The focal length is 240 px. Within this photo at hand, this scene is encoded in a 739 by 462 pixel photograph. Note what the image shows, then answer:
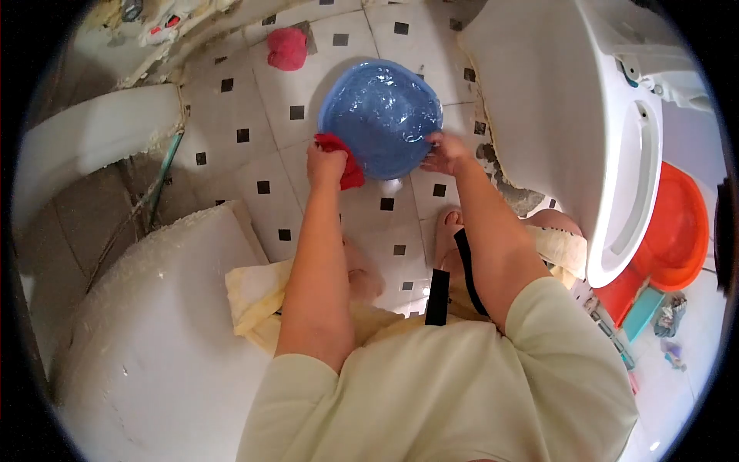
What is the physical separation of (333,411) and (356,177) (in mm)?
386

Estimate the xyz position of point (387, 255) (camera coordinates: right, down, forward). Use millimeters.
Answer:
(45, 58, 701)

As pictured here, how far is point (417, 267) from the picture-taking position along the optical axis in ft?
2.434

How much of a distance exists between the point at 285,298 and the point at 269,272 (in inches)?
1.97

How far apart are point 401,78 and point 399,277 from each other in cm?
57.1

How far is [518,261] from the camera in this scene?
0.839 ft

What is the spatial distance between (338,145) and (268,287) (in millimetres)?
263

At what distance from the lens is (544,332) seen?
15.7 centimetres

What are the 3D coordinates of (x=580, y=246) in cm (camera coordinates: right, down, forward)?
(30.3, 1.5, 24.4)

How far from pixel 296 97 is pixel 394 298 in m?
0.673

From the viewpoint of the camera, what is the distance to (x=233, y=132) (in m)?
0.490

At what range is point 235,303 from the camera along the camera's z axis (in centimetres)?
27.9

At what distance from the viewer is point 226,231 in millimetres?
413

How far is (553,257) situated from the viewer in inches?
10.46

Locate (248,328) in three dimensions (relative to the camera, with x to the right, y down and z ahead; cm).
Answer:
(-17.1, 12.7, 27.7)

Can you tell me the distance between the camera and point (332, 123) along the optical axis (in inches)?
17.63

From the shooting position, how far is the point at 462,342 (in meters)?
0.214
